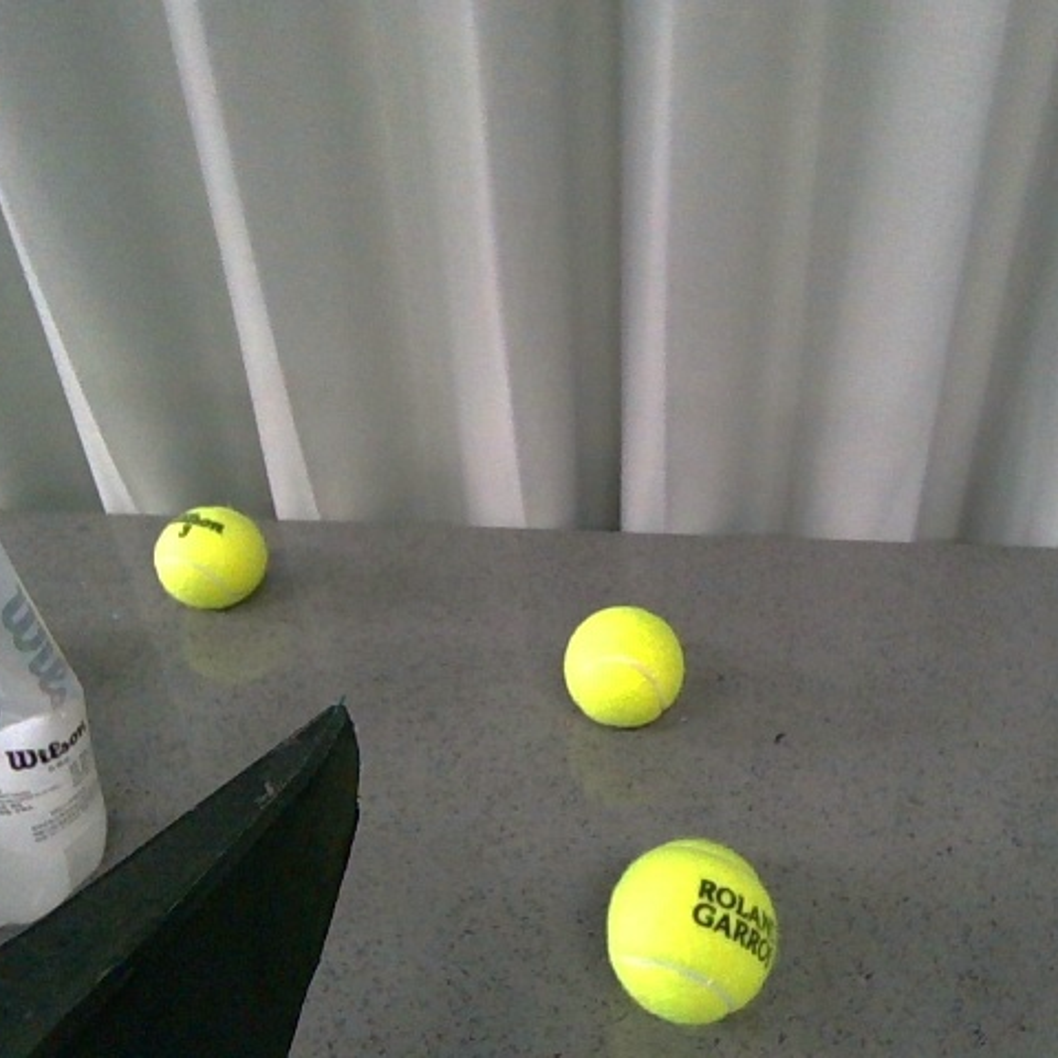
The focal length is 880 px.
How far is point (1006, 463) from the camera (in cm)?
70.0
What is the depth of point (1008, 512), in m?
0.72
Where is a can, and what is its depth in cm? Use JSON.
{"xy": [1, 752], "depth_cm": 34.2}
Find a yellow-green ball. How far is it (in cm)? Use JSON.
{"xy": [693, 929], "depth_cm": 32.0}
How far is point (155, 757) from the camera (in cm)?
48.1
